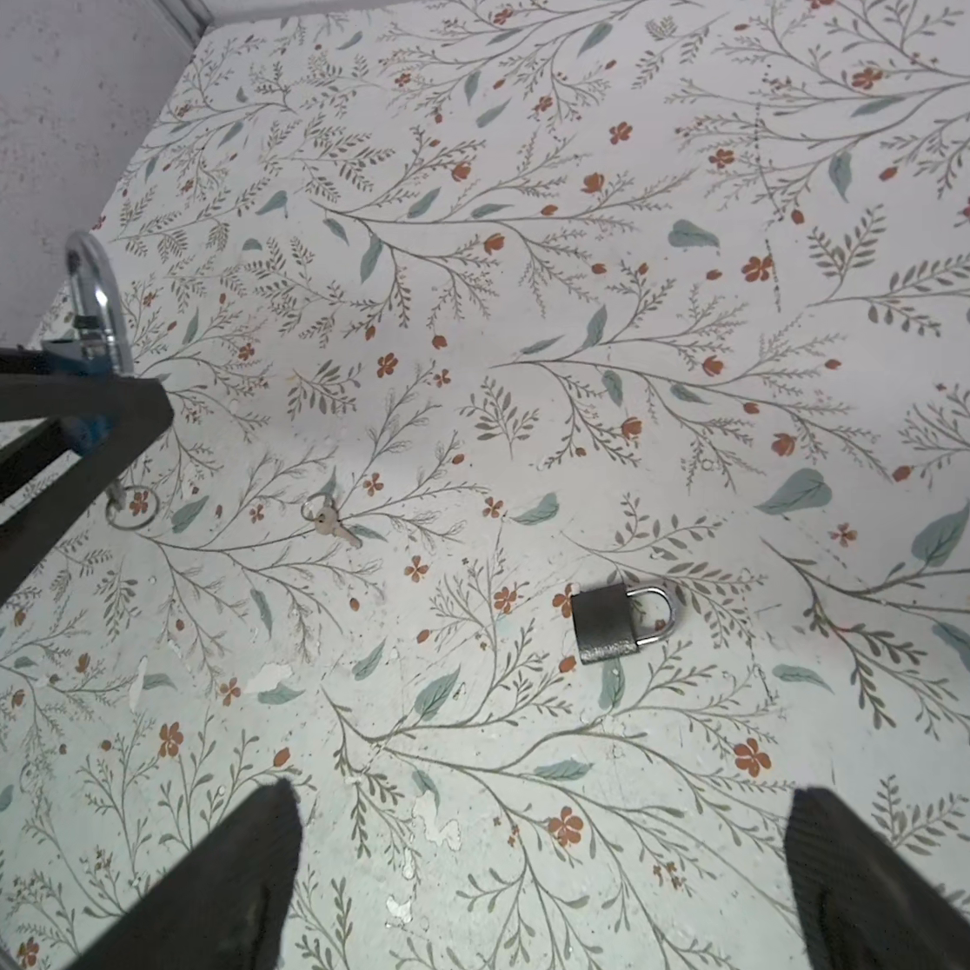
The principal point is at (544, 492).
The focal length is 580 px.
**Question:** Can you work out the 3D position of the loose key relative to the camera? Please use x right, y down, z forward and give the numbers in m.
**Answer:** (-0.129, 0.019, 0.358)

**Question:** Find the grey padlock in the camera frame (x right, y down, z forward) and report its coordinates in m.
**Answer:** (0.029, 0.061, 0.278)

